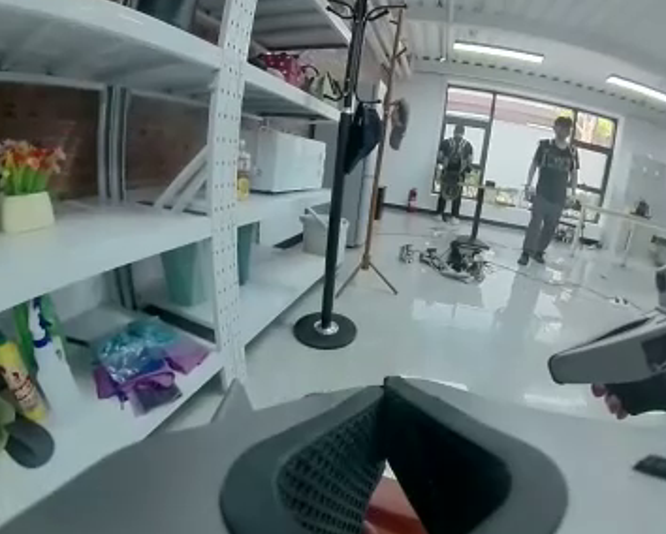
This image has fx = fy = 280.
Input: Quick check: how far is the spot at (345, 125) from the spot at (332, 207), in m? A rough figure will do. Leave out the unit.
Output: 0.3
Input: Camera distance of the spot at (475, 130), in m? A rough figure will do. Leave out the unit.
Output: 4.3
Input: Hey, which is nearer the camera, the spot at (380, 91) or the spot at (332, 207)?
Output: spot at (332, 207)
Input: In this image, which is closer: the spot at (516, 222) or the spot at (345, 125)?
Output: spot at (345, 125)
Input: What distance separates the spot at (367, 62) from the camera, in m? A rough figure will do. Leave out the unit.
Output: 3.4
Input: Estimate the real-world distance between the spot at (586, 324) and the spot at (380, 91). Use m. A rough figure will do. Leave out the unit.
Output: 2.4
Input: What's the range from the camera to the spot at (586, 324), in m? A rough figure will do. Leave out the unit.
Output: 1.4
